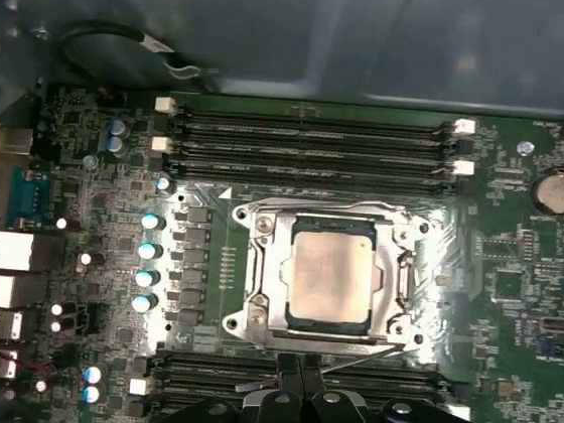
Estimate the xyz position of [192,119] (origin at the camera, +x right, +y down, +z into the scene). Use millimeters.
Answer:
(-46, -48, 206)

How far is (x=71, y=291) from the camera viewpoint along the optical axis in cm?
20.0

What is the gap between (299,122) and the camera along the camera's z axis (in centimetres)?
21.0

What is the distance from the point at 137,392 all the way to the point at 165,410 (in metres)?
0.018

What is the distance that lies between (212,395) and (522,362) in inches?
6.15

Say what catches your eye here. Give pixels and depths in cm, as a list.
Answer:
- beige-silver square cpu (329, 282): 19.5 cm

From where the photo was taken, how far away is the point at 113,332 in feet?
0.650

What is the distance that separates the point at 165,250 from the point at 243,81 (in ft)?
0.314

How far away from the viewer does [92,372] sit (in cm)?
18.8

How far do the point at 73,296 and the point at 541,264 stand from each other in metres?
0.241

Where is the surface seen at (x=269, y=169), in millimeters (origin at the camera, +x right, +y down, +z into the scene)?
(-7, -22, 208)

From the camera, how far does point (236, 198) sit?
207mm

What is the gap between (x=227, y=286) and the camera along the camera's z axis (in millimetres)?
201

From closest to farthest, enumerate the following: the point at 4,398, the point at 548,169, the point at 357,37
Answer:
the point at 357,37, the point at 4,398, the point at 548,169

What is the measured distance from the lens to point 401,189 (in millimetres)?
207

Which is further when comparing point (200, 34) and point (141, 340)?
point (141, 340)

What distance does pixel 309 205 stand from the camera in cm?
20.5

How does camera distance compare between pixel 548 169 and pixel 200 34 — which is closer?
pixel 200 34
